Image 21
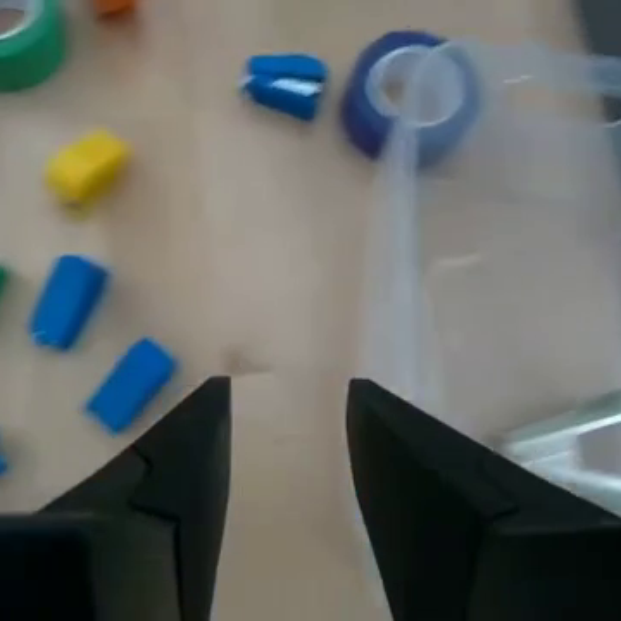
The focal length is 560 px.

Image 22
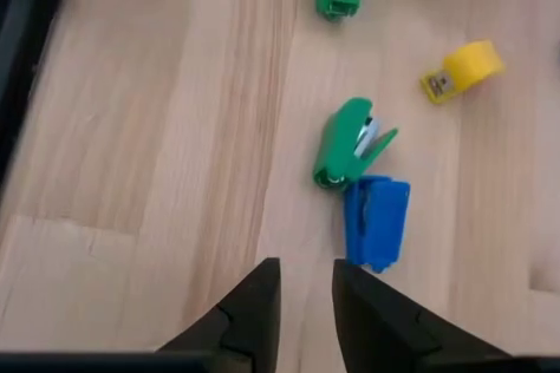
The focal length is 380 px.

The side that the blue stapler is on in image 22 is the right.
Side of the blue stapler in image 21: left.
